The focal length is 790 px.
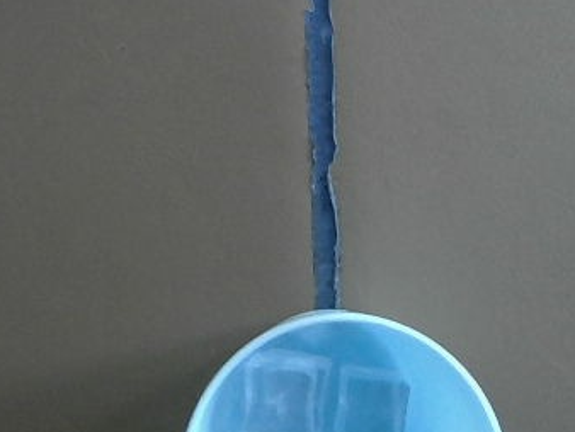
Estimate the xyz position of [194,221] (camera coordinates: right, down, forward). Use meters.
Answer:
(-0.032, 0.002, 0.273)

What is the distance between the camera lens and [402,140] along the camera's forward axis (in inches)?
10.71

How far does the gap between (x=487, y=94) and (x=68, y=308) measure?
0.533 ft

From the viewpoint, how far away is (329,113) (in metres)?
0.272

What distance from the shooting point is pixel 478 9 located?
0.271m

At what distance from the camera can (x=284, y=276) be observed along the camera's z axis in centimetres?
27.3

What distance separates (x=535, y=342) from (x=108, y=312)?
146 mm

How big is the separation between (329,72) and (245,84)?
0.029m

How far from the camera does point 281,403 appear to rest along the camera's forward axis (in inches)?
10.49

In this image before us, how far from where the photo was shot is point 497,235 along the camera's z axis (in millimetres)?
273

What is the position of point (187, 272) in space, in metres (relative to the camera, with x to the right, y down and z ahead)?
(-0.034, 0.019, 0.273)

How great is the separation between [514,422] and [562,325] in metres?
0.037

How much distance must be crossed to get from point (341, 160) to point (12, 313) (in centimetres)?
12.5

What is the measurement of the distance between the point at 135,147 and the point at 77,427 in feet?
0.319

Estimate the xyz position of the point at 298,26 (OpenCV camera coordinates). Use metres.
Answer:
(0.004, -0.066, 0.271)

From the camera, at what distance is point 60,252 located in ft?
0.896

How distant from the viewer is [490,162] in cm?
27.2

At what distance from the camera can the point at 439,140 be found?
0.893ft
